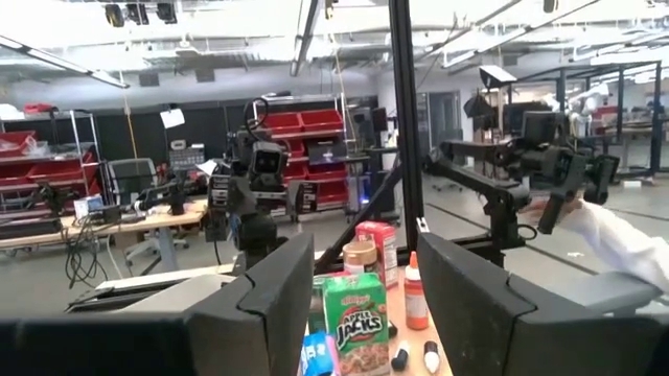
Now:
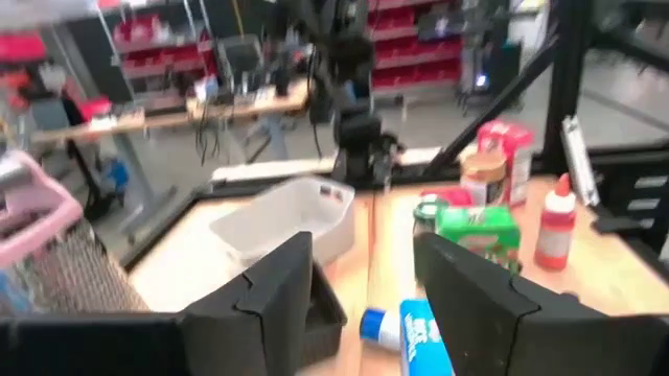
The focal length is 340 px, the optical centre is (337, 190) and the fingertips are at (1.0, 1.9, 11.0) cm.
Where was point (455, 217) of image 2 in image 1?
[336, 282]
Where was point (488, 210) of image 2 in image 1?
[361, 275]
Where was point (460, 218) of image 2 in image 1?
[340, 282]
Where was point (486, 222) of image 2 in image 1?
[360, 284]
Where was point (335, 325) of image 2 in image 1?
out of view
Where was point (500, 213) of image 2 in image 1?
[370, 277]
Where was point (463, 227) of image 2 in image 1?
[343, 289]
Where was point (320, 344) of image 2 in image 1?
out of view
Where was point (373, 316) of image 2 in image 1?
out of view
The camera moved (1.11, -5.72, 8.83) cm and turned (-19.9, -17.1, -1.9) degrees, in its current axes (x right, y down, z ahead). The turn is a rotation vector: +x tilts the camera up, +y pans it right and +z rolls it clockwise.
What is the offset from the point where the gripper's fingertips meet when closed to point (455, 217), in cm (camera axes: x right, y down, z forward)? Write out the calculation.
In image 1: (336, 282)
Lens distortion: small
Without the rotation = (336, 282) rotated by (19.9, 17.1, 1.9) degrees = (439, 164)
Disparity in y = 164 − 217 = -53 px
Pixels from centre = 164 − 190 = -26 px
Depth = (focal length × move down − pixels from centre × move ahead) ÷ disparity = (340 × (-5.72) − (-26) × 8.83) ÷ (-53) = (-1944.8 − (-229.58)) ÷ (-53) = -1715.22 ÷ (-53) = 32.4 cm
Right of the camera = (x − centre x) × depth ÷ focal length = (455 − 337) × 32.4 ÷ 340 = 11.2 cm
Down from the camera = (y − centre y) × depth ÷ focal length = (217 − 190) × 32.4 ÷ 340 = 2.6 cm
From the fingertips = (right, down, depth) − fingertips = (11.2, 2.6, 32.4) − (1.0, 1.9, 11.0) = (10.2, 0.7, 21.4) cm
Between the fingers? no
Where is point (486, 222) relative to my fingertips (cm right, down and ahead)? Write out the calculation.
In image 1: (360, 284)
Lens distortion: small
Without the rotation = (360, 284) rotated by (19.9, 17.1, 1.9) degrees = (464, 167)
Disparity in y = 167 − 222 = -55 px
Pixels from centre = 167 − 190 = -23 px
Depth = (focal length × move down − pixels from centre × move ahead) ÷ disparity = (340 × (-5.72) − (-23) × 8.83) ÷ (-55) = (-1944.8 − (-203.09)) ÷ (-55) = -1741.71 ÷ (-55) = 31.7 cm
Right of the camera ≈ 14.0 cm
Down from the camera ≈ 3.0 cm
From the fingertips = (right, down, depth) − fingertips = (14.0, 3.0, 31.7) − (1.0, 1.9, 11.0) = (13.0, 1.1, 20.7) cm
Between the fingers? no
